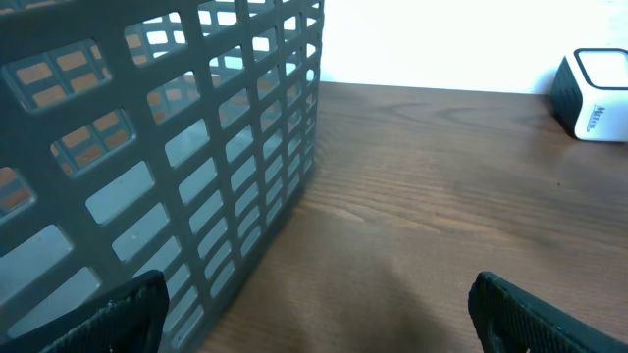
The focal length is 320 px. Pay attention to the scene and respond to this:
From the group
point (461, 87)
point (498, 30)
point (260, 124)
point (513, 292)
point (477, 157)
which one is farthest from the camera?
point (461, 87)

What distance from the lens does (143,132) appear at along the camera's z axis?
118mm

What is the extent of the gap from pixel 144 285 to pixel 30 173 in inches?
1.74

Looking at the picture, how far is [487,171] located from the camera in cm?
37.9

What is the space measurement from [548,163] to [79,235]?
1.510ft

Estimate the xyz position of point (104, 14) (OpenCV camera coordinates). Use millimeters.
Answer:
(-62, -47, 92)

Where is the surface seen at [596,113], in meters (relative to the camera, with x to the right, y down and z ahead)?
(0.352, -0.080, 0.396)

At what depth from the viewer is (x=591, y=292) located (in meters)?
0.253

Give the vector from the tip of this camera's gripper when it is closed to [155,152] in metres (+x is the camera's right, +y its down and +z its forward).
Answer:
(-0.063, -0.043, 0.032)

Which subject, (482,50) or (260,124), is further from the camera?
(482,50)

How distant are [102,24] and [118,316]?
3.21 inches

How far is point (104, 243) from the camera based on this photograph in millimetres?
116

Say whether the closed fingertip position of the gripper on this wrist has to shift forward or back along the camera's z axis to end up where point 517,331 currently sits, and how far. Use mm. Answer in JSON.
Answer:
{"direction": "back", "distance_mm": 21}

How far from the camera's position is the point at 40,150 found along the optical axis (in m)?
0.088

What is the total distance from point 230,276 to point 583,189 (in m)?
0.379

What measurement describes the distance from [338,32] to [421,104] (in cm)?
19.2

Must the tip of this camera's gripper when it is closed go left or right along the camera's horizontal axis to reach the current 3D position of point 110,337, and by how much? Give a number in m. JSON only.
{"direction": "left", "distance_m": 0.047}

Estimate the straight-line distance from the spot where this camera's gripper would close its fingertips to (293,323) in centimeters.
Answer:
16.9

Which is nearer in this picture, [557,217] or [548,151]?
[557,217]

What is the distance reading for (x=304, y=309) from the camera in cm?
25.3

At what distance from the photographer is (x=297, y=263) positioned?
28.8 centimetres

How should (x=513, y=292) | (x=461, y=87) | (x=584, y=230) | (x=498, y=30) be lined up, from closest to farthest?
(x=513, y=292) → (x=584, y=230) → (x=498, y=30) → (x=461, y=87)

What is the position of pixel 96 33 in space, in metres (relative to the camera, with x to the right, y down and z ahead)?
(-0.064, -0.042, 0.092)

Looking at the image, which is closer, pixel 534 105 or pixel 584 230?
pixel 584 230

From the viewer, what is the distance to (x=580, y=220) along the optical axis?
0.313 metres

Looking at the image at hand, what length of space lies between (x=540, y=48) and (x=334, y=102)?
332mm

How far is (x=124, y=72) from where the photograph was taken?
0.103 m
